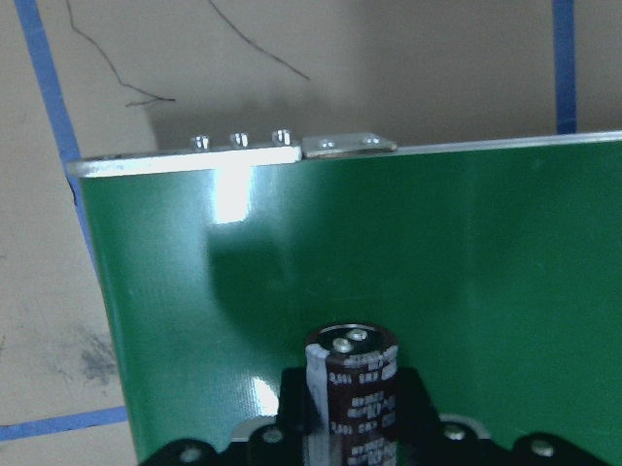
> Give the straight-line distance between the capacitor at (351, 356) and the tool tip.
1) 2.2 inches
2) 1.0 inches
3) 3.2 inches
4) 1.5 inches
4
